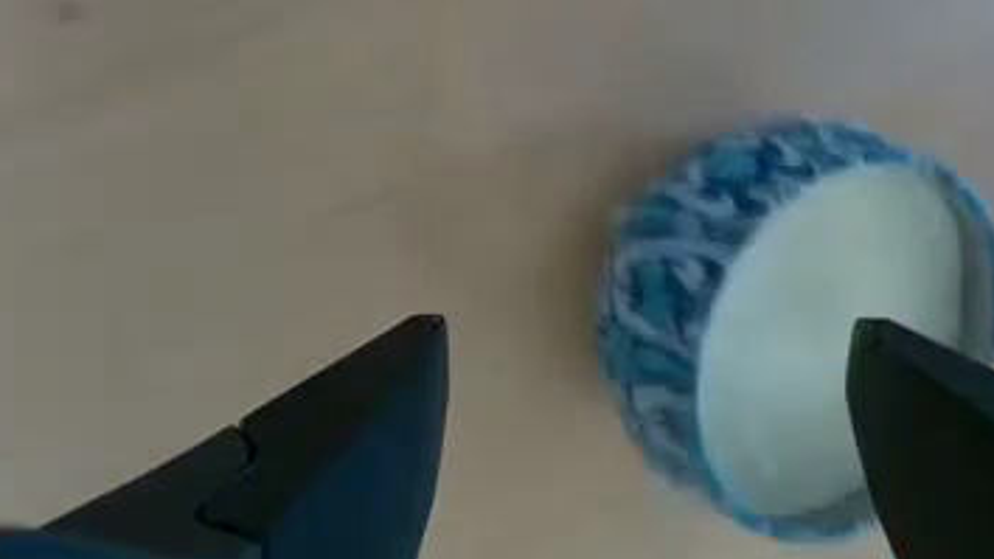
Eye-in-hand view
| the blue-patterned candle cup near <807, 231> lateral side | right |
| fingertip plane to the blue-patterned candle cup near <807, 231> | 2.3 centimeters |
